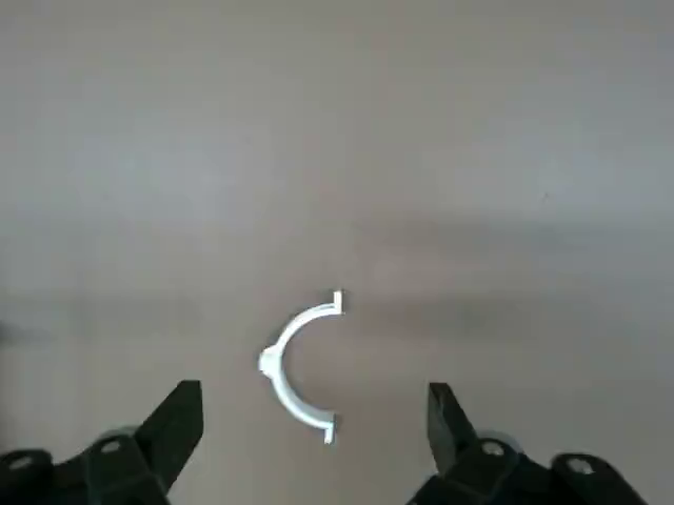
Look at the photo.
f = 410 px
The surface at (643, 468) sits 41.2 cm from the camera.
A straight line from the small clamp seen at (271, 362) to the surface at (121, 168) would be 22.7 cm long.
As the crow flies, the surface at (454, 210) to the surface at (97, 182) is 33.1 cm.
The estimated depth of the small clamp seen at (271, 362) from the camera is 39.2 cm.
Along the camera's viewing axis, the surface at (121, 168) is 37.2 cm out.
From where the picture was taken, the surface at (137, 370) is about 39.4 cm away.
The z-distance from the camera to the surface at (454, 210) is 38.1 cm.
